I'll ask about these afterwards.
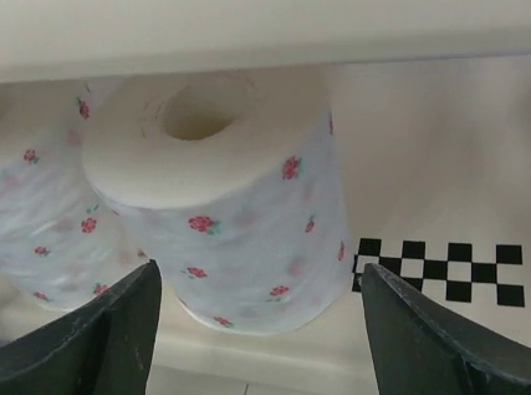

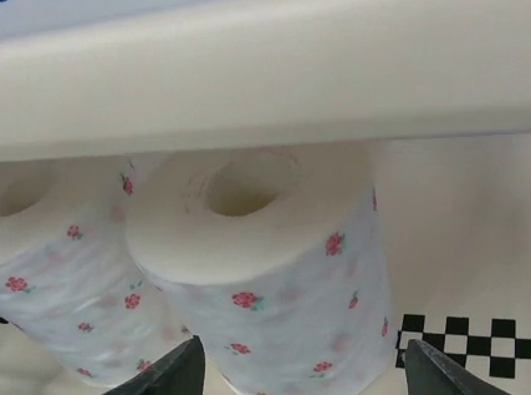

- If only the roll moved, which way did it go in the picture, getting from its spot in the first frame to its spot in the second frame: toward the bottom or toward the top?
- Toward the bottom.
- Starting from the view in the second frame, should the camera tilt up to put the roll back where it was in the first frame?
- No.
